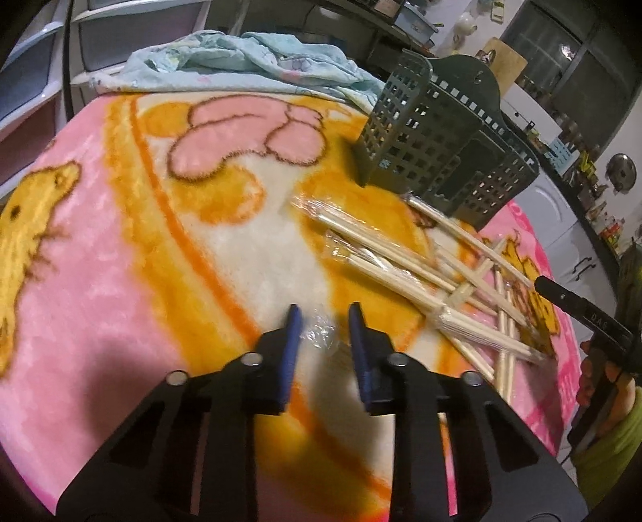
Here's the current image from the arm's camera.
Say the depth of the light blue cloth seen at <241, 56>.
Around 243 millimetres.
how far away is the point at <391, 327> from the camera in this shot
Around 138 millimetres.
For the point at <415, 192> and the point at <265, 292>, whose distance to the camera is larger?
The point at <415, 192>.
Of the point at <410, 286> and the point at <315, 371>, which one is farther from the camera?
The point at <410, 286>.
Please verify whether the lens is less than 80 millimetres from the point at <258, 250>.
Nope.
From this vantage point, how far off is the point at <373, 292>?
Around 147 millimetres.
